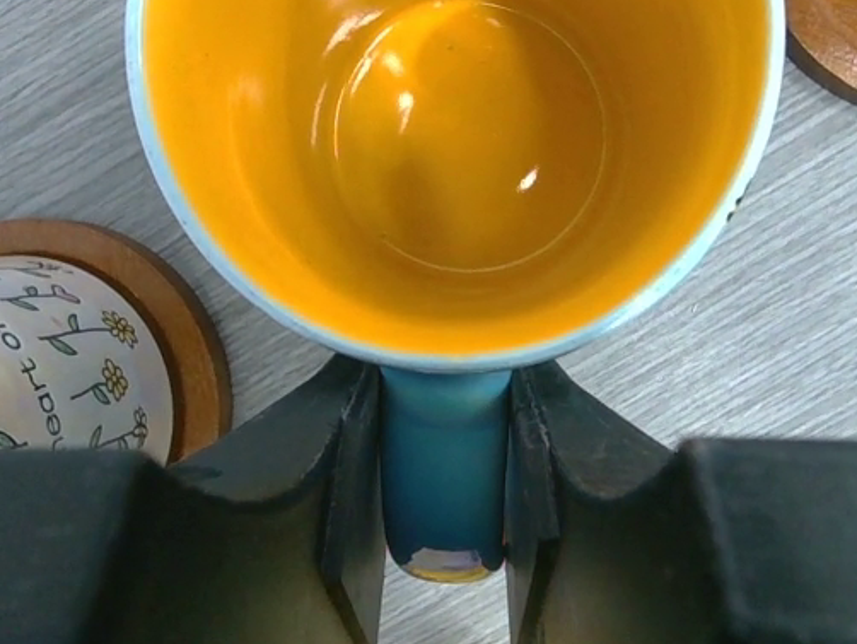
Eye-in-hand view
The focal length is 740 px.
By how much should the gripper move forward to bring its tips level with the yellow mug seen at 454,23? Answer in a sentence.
Ignoring sideways offset, the yellow mug seen at 454,23 is ahead of the fingertips along the gripper's axis by 4.3 cm.

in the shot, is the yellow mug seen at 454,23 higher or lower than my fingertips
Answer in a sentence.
In the shot, the yellow mug seen at 454,23 appears higher than the fingertips.

